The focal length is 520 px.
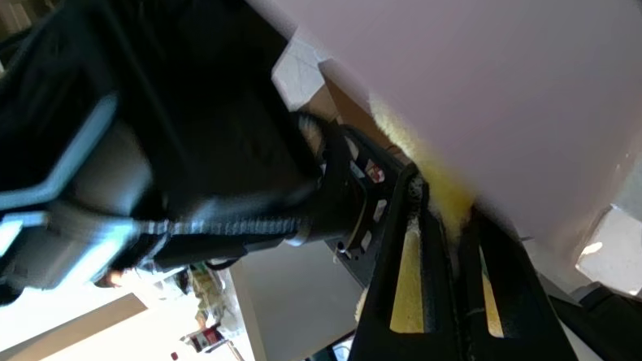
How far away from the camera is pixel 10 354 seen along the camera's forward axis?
3.556 meters

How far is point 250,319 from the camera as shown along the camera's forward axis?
1.620 metres

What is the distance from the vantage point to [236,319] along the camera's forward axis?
1657mm

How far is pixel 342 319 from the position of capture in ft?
6.790

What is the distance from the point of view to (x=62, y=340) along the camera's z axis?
142.55 inches

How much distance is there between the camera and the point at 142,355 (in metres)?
3.629

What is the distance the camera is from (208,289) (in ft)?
5.573

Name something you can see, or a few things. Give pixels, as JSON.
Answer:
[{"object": "bowl", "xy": [457, 41]}]
